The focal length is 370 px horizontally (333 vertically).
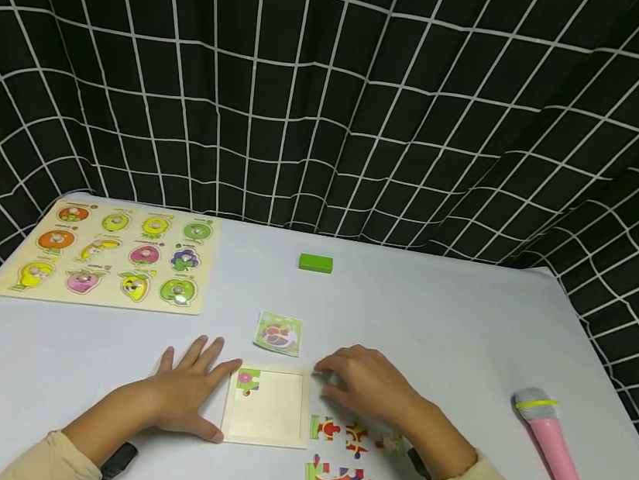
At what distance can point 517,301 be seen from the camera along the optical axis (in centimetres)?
72.4

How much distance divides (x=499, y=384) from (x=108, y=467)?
0.54 meters

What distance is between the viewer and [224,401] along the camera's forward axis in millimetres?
479

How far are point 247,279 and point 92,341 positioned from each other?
0.24m

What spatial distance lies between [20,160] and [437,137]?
2.106 ft

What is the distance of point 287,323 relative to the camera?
57.9 centimetres

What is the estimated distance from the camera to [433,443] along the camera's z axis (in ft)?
1.24

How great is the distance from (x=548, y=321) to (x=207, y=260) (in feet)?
2.07

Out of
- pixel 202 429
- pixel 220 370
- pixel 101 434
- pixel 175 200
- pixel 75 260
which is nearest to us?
pixel 101 434

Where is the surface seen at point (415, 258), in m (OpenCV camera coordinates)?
(0.188, 0.041, 0.742)

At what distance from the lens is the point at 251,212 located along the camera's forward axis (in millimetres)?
700

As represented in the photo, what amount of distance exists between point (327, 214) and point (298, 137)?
191 millimetres

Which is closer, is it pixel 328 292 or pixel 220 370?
pixel 220 370

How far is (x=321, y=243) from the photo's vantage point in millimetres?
711

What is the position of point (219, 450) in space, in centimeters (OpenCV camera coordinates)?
(-12.1, 28.1, 44.0)

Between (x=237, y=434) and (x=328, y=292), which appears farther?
(x=328, y=292)

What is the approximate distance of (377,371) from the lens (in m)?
0.44

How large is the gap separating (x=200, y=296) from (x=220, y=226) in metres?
0.17

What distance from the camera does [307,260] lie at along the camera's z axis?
2.152 feet

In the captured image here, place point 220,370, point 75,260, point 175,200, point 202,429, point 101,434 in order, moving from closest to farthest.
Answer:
point 101,434 → point 202,429 → point 220,370 → point 75,260 → point 175,200

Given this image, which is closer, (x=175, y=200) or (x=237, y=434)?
(x=237, y=434)

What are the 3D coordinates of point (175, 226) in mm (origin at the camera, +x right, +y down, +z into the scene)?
(-263, -27, 660)

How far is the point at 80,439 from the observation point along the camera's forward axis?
328 millimetres
